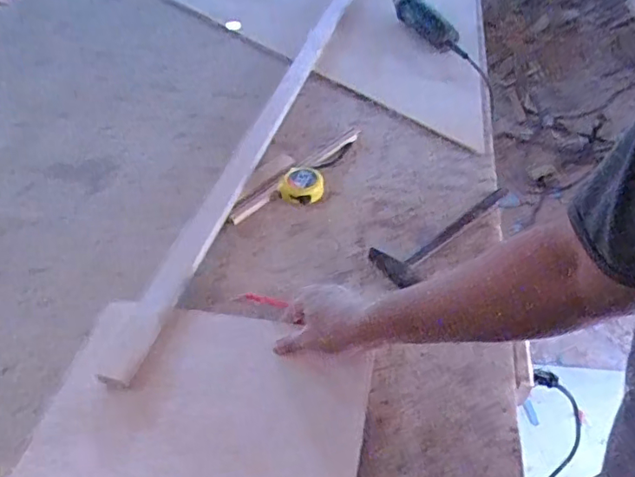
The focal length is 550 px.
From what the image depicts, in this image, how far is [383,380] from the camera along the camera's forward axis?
0.655 meters

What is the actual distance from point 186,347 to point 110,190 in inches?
15.42

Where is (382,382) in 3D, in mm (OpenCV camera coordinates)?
(79, 174, 655)

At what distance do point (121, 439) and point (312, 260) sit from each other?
34.1cm

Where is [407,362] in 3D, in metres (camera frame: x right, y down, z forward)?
(0.111, 0.153, 0.670)

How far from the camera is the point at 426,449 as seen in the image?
1.971 ft

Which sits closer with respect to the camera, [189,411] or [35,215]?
[189,411]

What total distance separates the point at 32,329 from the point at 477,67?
40.83 inches

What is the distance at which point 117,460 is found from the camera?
0.572 meters

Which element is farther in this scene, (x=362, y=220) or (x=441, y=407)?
(x=362, y=220)

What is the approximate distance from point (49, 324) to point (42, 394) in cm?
9.7

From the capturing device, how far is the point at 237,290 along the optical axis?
75.2cm

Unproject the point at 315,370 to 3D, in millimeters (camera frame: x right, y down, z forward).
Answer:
(-2, 158, 654)

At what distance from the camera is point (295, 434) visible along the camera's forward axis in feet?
1.979

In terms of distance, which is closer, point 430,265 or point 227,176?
point 430,265

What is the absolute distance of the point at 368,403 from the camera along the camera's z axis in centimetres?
63.3

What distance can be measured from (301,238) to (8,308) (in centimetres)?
40.4

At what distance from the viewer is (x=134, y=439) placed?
23.17 inches

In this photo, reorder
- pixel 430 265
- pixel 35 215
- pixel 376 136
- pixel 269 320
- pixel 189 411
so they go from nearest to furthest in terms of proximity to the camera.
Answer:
1. pixel 189 411
2. pixel 269 320
3. pixel 430 265
4. pixel 35 215
5. pixel 376 136

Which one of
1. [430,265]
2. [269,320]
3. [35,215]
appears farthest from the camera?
[35,215]

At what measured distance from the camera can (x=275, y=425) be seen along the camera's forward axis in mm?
607

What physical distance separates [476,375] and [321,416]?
199 mm

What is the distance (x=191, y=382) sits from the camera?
64.0 centimetres
